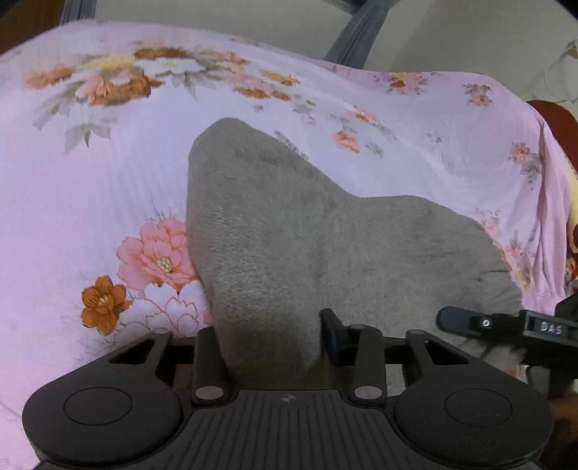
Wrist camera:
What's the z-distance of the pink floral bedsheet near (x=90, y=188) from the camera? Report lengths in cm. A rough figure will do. 16
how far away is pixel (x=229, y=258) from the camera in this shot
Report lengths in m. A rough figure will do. 0.12
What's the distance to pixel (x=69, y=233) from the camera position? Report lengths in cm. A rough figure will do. 14
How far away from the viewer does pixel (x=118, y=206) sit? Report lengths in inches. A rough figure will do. 7
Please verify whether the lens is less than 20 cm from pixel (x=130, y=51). No.
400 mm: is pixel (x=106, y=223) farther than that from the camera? No.
